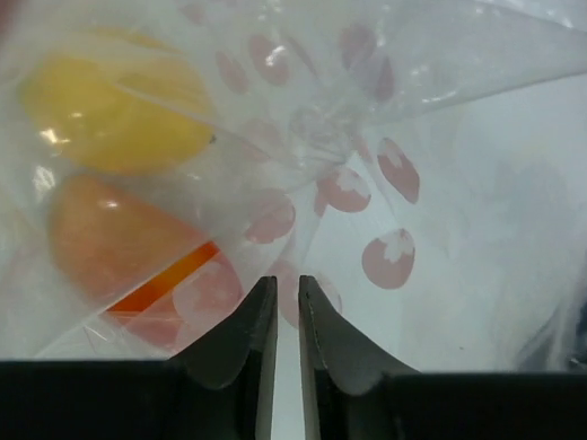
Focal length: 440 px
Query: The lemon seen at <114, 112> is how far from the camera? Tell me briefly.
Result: 22.4 cm, roughly.
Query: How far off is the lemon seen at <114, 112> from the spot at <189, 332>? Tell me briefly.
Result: Around 12.0 cm, point to point.
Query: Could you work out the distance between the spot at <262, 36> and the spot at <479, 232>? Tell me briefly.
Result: Roughly 21.5 cm.
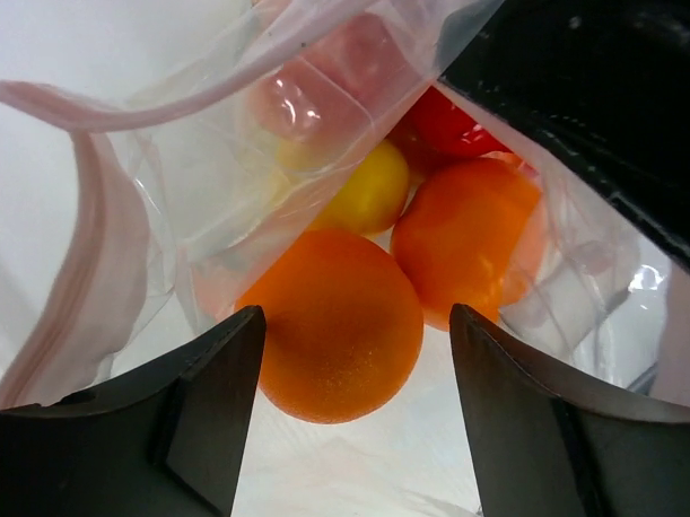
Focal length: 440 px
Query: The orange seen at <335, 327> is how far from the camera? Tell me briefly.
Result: 15.9 cm, roughly.
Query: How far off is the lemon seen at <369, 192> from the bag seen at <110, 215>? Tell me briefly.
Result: Around 14.8 cm, point to point.
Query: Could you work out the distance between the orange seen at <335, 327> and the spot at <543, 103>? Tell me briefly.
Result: Roughly 10.6 cm.
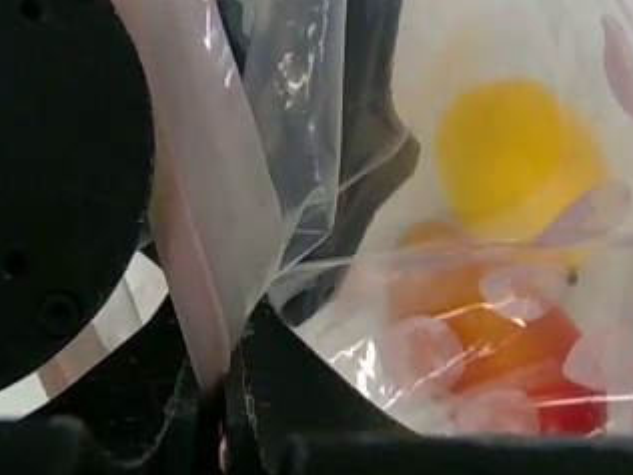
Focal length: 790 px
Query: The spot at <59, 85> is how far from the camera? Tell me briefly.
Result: 8.5 cm, roughly.
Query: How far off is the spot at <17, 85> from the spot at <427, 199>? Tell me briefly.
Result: Around 30.2 cm, point to point.
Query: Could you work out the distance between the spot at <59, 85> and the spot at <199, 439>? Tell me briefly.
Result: Roughly 4.2 cm.
